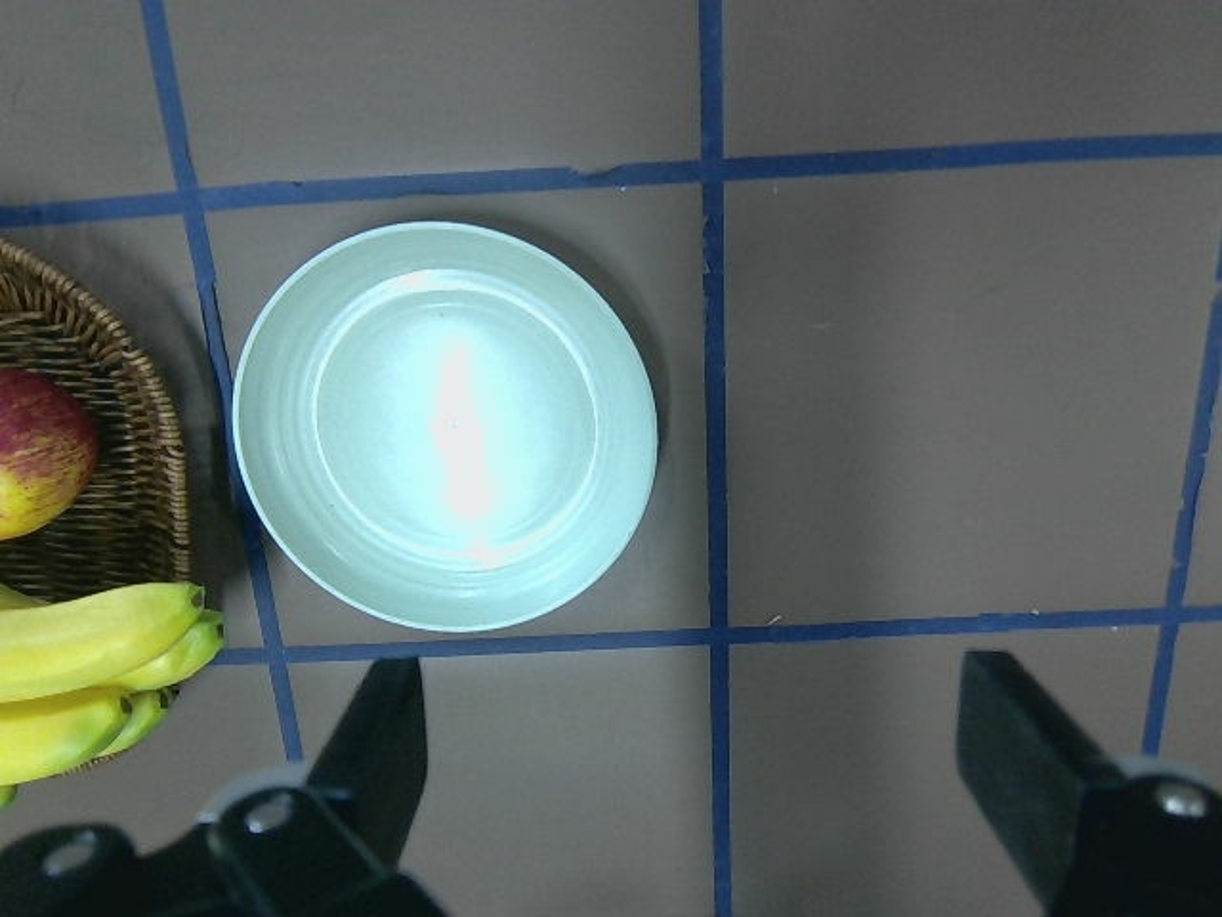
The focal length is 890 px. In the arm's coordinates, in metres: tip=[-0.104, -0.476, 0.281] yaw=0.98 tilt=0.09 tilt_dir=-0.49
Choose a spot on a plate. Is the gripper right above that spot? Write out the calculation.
Plate: pixel (447, 419)
Going straight down, the gripper lands at: (657, 366)
Gap right in the image: about -0.101 m
Gap up in the image: about -0.022 m
Image right, in the arm's axes = (cos(yaw), sin(yaw)) = (cos(0.98), sin(0.98)) = (0.557, 0.830)
Image up, in the arm's axes = (-sin(yaw), cos(yaw)) = (-0.830, 0.557)
Move = gap right * image right + gap up * image up = -0.101 * (0.557, 0.830) + (-0.022) * (-0.830, 0.557) = (-0.038, -0.096) m
Goal = tip + move = (-0.104, -0.476) + (-0.038, -0.096) = (-0.142, -0.572) m
Length of the move = sqrt((-0.038)^2 + (-0.096)^2) = 0.103 m
Lined up (within 0.02 m)? 0.103 >= 0.02, so no
